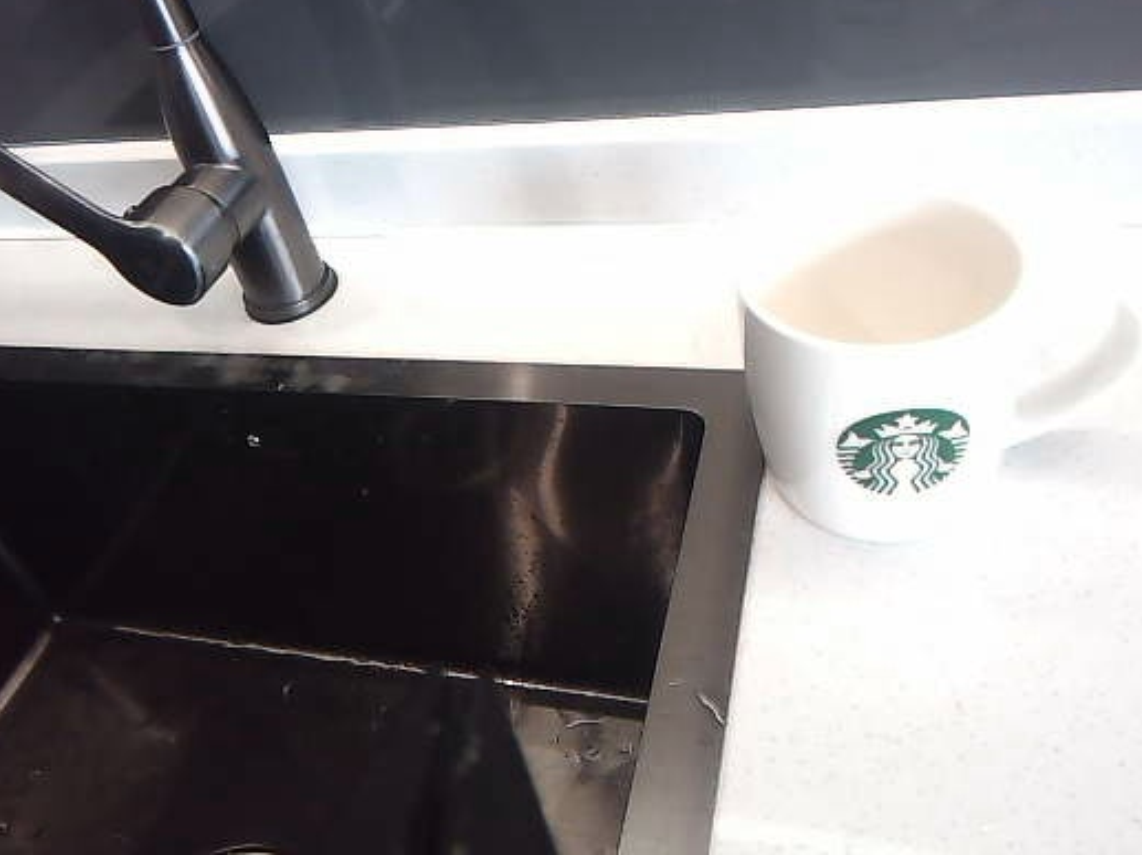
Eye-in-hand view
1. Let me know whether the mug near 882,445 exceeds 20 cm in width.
nope
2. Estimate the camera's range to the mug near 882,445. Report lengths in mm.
302 mm
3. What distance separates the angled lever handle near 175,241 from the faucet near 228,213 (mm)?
35 mm
